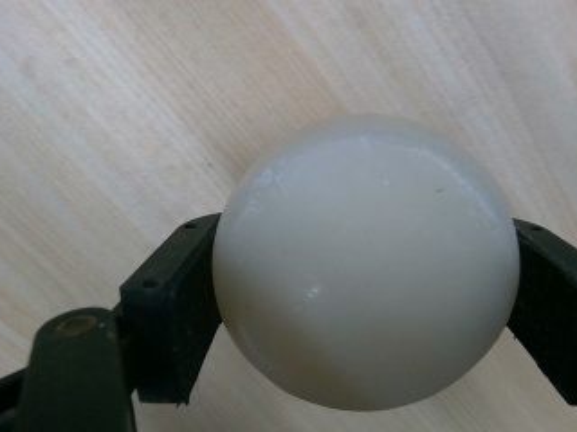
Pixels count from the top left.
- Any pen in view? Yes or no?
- No.
- The spot at pixel (249, 391) — depth, in inches? No need to be exact.
- 6 in.
- Tell me the distance from the viewpoint to the white ball @ (366, 261). (Unit: inches) No need to be exact.
- 3 in.
- Can you tell how far the table @ (78, 108) is from the camera, in inches? No need to be exact.
- 5 in.
